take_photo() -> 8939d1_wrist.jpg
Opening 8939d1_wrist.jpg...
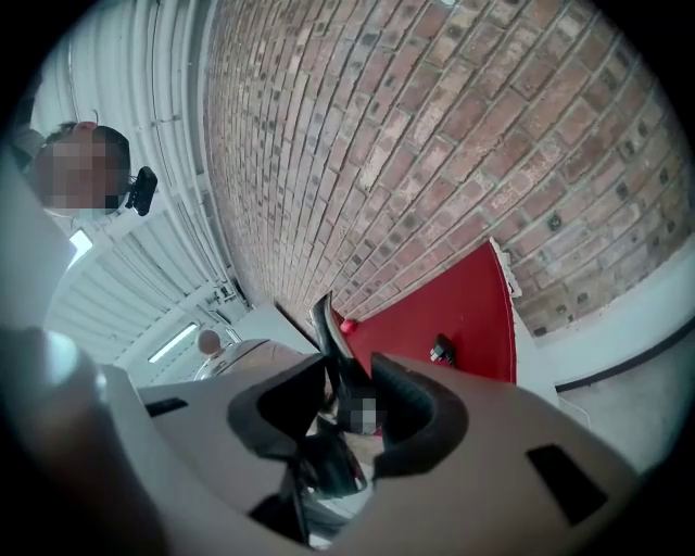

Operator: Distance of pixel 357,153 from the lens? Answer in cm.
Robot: roughly 38.8 cm
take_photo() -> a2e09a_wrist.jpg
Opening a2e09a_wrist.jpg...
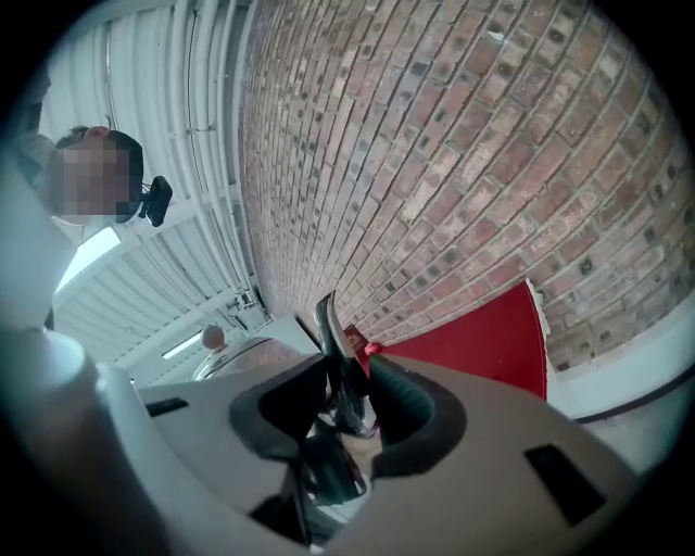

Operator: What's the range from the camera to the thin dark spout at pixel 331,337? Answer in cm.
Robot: roughly 11.0 cm
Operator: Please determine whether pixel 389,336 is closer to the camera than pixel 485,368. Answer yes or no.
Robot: no
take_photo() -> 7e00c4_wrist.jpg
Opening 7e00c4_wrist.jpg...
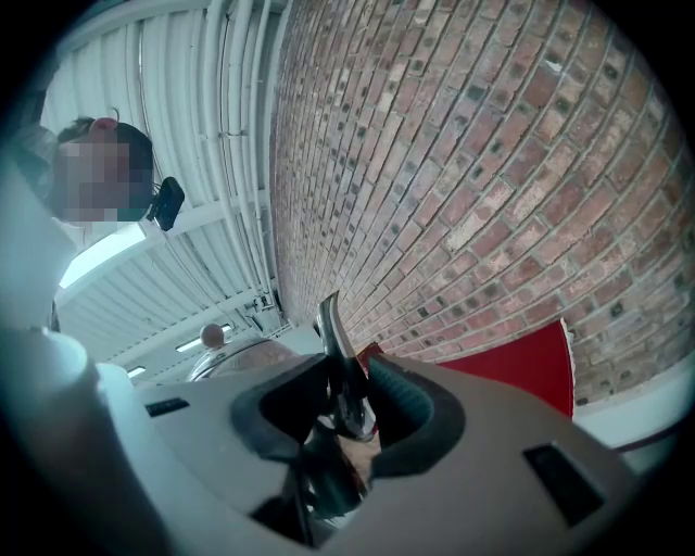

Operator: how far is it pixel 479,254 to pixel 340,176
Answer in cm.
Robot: roughly 58.9 cm
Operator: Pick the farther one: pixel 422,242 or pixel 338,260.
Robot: pixel 338,260
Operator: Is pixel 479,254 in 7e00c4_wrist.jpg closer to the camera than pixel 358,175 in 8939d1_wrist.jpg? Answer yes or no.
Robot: yes
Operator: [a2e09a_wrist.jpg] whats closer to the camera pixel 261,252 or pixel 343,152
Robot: pixel 343,152
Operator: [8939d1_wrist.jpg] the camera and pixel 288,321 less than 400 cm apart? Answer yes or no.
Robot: yes
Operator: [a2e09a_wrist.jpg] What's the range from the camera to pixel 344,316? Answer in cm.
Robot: roughly 100.5 cm
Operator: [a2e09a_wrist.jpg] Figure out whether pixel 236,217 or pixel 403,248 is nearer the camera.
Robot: pixel 403,248
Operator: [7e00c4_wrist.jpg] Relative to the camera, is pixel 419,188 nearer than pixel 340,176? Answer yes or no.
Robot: yes
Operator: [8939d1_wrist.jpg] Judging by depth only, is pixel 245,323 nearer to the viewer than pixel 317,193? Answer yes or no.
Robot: no
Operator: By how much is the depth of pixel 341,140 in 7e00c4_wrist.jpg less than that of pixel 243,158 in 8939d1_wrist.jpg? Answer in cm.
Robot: 13.4 cm
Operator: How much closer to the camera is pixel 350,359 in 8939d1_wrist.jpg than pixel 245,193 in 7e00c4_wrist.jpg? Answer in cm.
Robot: 109.2 cm
